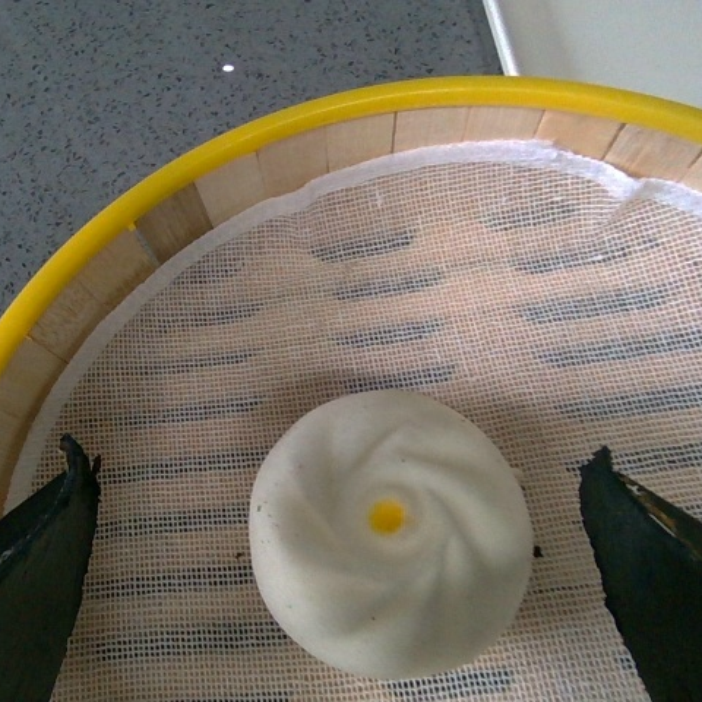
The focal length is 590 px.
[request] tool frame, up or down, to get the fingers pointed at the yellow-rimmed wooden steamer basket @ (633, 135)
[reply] up
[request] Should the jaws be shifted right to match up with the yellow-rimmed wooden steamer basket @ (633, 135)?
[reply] yes
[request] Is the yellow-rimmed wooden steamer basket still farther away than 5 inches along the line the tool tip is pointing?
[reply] no
